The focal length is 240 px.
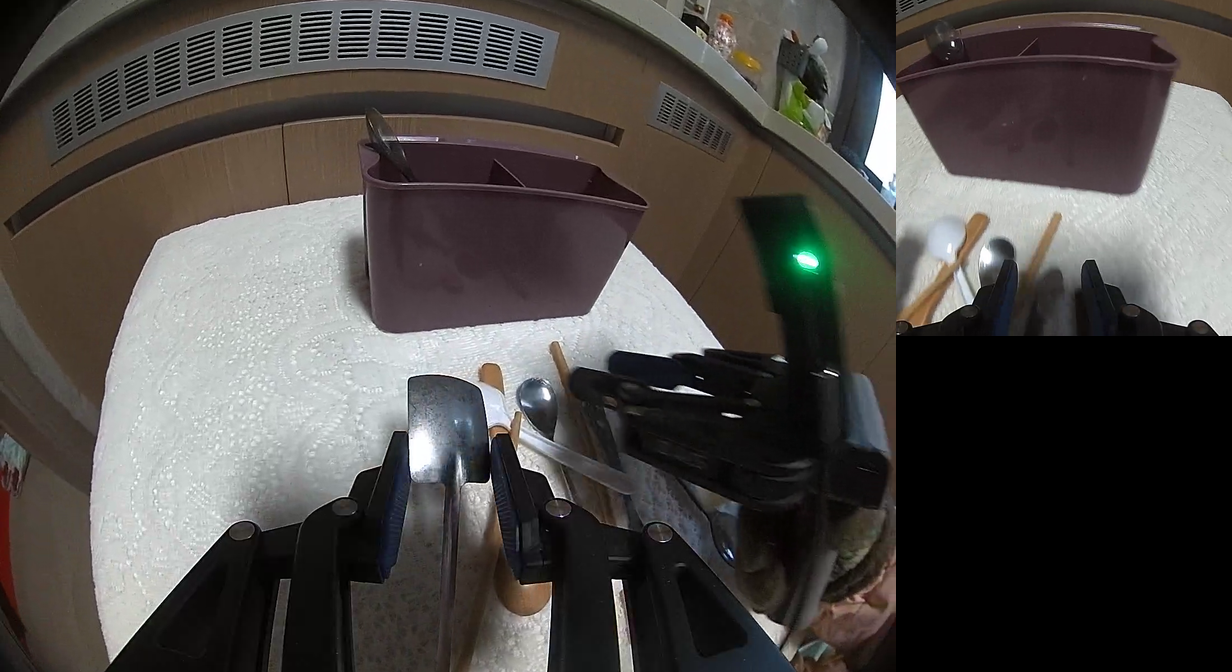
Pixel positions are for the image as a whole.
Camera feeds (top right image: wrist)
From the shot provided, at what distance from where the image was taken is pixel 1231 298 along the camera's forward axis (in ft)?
0.373

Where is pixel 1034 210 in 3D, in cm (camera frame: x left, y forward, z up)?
(2.2, 17.2, -3.2)

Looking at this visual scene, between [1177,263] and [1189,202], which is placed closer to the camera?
[1177,263]

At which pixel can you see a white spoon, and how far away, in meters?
(947,238), 0.158 meters

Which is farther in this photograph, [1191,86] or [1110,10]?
[1191,86]

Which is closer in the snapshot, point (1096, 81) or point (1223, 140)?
point (1096, 81)

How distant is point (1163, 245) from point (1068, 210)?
74 millimetres

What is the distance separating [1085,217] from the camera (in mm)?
166

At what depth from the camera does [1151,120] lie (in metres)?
0.126

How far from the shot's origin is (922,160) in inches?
8.75

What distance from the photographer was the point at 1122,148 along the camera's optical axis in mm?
144

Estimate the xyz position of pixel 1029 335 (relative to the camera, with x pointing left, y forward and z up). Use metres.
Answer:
(0.019, 0.111, -0.097)

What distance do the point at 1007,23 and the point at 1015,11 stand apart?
0.023 m

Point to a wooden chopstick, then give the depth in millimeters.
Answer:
(1046,244), 153 millimeters

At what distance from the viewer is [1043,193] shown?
18.3 cm

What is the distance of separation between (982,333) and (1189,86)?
0.374 metres

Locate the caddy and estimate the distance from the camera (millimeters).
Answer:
(1042,117), 138 millimeters

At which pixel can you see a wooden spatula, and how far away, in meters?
(969, 239), 0.154 meters

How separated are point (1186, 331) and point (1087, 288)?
49 mm

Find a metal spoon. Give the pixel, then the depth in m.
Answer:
(994, 255), 0.147 m

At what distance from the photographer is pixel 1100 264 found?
14.2 cm

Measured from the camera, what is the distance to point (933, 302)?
0.121 metres
